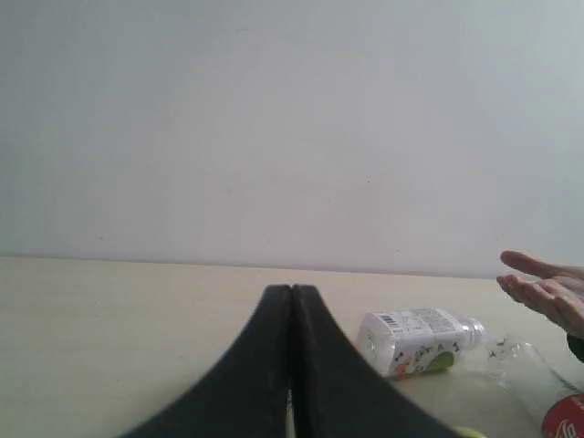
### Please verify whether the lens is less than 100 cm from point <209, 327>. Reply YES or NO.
YES

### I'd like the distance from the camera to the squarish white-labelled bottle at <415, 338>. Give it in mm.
509 mm

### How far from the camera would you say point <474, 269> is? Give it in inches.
34.1 in

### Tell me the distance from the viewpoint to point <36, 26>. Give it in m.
0.546 m

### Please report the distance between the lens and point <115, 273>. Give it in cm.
63.6 cm

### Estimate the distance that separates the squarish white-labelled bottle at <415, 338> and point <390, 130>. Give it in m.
0.337 m

